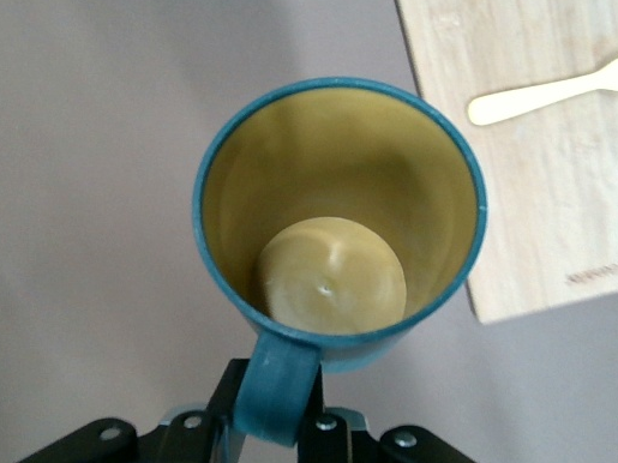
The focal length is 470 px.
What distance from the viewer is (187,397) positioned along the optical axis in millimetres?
512

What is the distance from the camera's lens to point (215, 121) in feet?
1.372

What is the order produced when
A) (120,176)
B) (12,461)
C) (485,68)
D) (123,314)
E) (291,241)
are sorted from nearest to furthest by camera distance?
(291,241) < (485,68) < (120,176) < (123,314) < (12,461)

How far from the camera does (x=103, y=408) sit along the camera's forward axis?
0.522 metres

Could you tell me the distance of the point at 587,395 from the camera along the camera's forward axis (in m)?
0.483

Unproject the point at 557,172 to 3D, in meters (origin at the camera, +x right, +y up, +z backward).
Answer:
(0.214, 0.051, -0.402)

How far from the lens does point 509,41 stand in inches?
14.63

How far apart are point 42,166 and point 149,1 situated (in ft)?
0.608

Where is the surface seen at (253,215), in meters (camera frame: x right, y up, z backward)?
(-0.022, 0.006, -0.182)

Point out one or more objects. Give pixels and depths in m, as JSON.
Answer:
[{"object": "cup", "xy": [337, 218], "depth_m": 0.217}]

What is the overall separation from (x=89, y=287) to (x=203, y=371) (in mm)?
148

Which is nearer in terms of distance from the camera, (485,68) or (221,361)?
(485,68)

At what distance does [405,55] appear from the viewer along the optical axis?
0.394m

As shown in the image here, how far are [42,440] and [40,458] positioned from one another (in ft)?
1.791

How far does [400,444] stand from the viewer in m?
0.109

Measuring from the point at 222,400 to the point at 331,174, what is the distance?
91 millimetres

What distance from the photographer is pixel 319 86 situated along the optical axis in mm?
137

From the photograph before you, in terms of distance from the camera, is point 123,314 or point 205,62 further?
point 123,314
